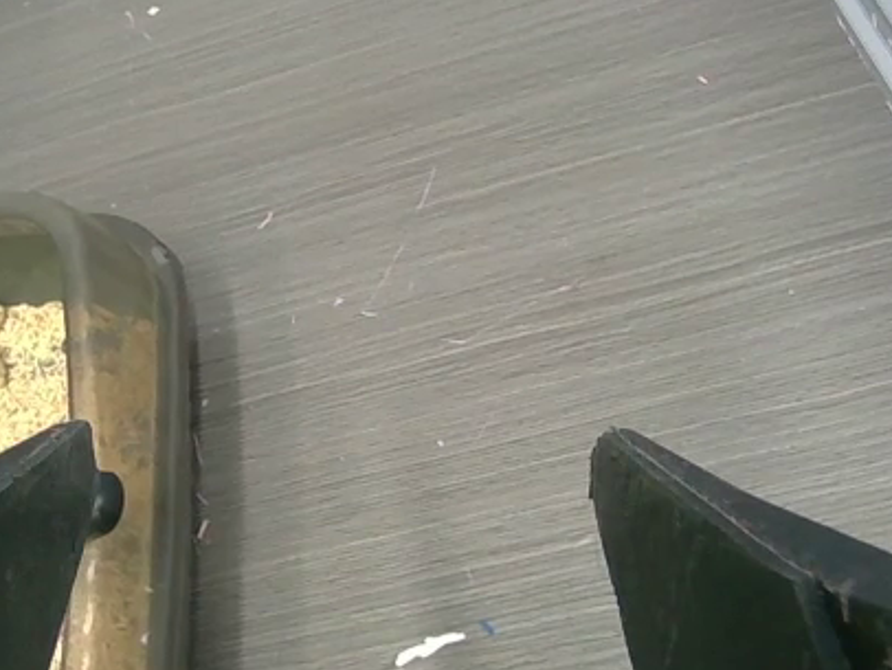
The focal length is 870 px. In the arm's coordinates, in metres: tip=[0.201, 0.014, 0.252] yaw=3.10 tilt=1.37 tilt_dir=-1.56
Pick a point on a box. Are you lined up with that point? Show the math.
Box: pixel (128, 574)
Where the gripper would land if lowered straight down: (484, 650)
Gap right in the picture: about -0.123 m
Gap up in the picture: about 0.020 m
Picture right, in the arm's axes = (cos(yaw), sin(yaw)) = (cos(3.10), sin(3.10)) = (-0.999, 0.042)
Picture up, in the arm's axes = (-sin(yaw), cos(yaw)) = (-0.042, -0.999)
Move = gap right * picture right + gap up * picture up = -0.123 * (-0.999, 0.042) + 0.020 * (-0.042, -0.999) = (0.122, -0.025) m
New position = tip + move = (0.201, 0.014) + (0.122, -0.025) = (0.323, -0.011) m
Length of the move = sqrt(0.122^2 + (-0.025)^2) = 0.125 m
Lined up (within 0.02 m)? 0.125 >= 0.02, so no
